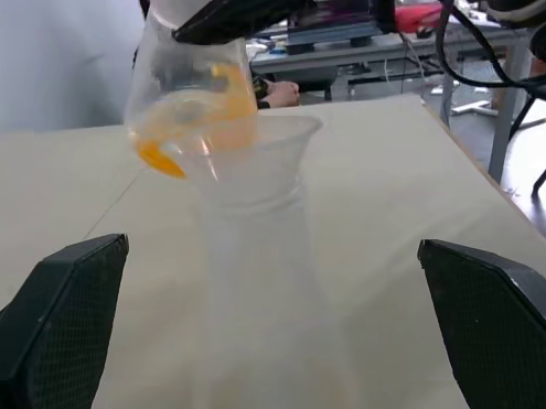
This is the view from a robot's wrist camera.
1. what depth is the spot at (461,302) at
~8.6 cm
2. I'm wondering how far the spot at (107,319) is from the spot at (28,127).
~90.7 cm
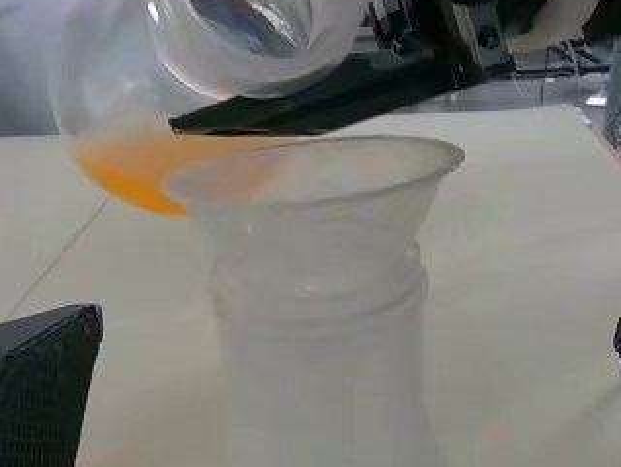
3. what depth is the spot at (157,118) at
~19.4 cm
4. I'm wondering how far the spot at (473,32) is from the spot at (75,434).
~12.9 cm
